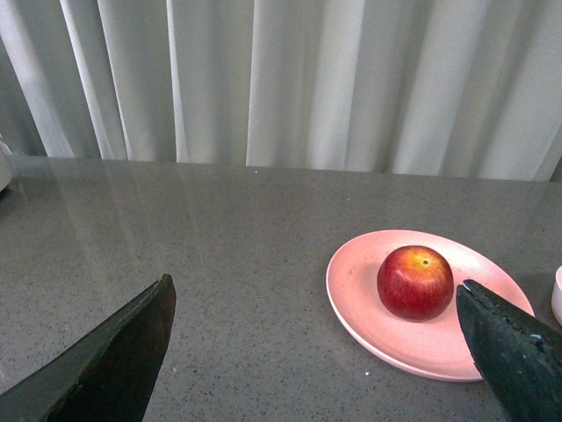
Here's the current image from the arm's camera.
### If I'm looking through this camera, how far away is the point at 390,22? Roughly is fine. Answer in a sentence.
As far as I can tell, the point at 390,22 is 0.58 m from the camera.

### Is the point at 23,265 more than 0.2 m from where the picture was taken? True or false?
True

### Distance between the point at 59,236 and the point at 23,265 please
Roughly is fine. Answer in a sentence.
From the point at 59,236 to the point at 23,265 it is 0.07 m.

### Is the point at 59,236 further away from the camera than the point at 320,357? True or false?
True

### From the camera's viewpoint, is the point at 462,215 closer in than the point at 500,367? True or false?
False

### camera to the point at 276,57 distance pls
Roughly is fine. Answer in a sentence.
The point at 276,57 sits 0.62 m from the camera.

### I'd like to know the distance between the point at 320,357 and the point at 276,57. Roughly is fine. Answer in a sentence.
The 3D distance between the point at 320,357 and the point at 276,57 comes to 0.50 m.

